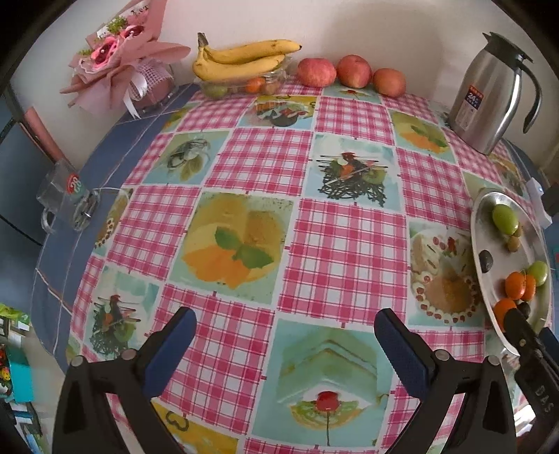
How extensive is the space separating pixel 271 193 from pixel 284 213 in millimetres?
29

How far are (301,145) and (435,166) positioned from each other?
0.200m

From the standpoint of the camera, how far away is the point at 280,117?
29.2 centimetres

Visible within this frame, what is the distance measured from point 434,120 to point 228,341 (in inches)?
19.44

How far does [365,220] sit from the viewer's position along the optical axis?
212mm

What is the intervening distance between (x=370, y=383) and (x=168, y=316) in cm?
20.0

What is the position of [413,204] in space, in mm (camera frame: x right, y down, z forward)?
(153, -49, 217)

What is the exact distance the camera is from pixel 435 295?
0.569ft

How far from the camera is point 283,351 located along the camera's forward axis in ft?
0.544

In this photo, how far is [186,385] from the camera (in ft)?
0.501

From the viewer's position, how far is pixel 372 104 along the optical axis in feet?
0.986

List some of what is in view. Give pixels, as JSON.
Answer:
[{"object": "glass mug", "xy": [64, 196]}, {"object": "pink bouquet", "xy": [122, 66]}, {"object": "tray", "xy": [484, 210]}]

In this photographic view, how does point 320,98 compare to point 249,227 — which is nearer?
point 249,227

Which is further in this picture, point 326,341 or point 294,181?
point 294,181

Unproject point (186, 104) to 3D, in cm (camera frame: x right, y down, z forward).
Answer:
(-21.2, -30.8, 35.7)

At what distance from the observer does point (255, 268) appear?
199 millimetres

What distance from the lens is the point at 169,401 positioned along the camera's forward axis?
0.145 meters
